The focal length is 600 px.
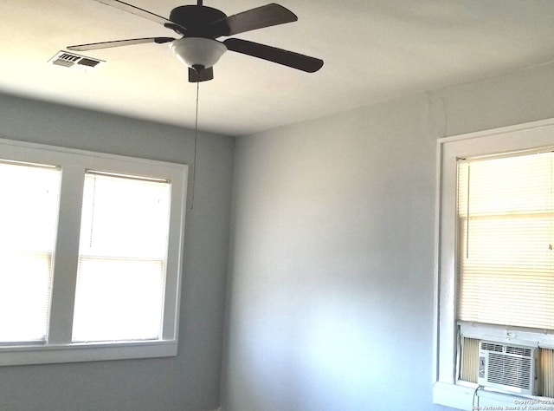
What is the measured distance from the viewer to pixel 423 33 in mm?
2877

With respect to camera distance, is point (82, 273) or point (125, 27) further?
point (82, 273)

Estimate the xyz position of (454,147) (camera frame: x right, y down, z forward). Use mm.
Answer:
(1039, -338, 3545)

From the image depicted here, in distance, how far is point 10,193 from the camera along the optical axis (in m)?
4.25

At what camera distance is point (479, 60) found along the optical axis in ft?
10.5

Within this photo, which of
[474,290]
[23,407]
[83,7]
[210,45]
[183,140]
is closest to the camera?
[210,45]

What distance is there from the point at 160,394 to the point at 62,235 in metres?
1.49

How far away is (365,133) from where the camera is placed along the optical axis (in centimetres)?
411

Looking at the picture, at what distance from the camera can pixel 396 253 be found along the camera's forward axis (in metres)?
3.80

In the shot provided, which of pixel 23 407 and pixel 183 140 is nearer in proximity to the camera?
pixel 23 407

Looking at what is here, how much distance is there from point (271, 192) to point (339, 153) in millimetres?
818

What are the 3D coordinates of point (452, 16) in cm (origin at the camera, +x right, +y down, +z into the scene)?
(78, -84, 268)

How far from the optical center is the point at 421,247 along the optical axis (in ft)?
12.0

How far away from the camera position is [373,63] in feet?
10.9

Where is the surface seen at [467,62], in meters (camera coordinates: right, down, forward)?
(1.02, -0.76, 3.24)

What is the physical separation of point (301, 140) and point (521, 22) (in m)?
2.16

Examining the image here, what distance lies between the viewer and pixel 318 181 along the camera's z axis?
4449 mm

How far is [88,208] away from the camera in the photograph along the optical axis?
4.55 metres

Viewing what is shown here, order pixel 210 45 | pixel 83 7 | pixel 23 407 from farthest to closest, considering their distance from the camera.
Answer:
pixel 23 407 > pixel 83 7 > pixel 210 45

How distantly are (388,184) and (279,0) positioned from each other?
5.53ft

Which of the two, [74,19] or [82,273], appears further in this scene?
[82,273]

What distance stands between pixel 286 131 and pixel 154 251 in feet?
4.70

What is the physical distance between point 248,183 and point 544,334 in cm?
276
